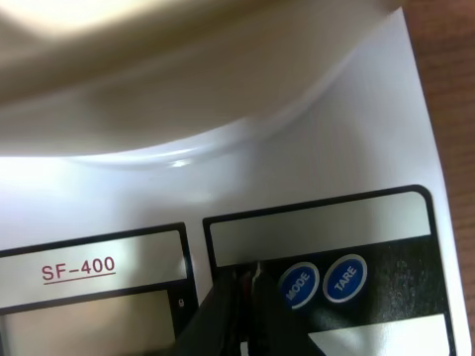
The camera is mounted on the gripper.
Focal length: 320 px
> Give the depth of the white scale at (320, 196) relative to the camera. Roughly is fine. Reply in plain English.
Around 9 centimetres.
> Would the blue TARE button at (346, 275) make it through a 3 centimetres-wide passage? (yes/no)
Yes.
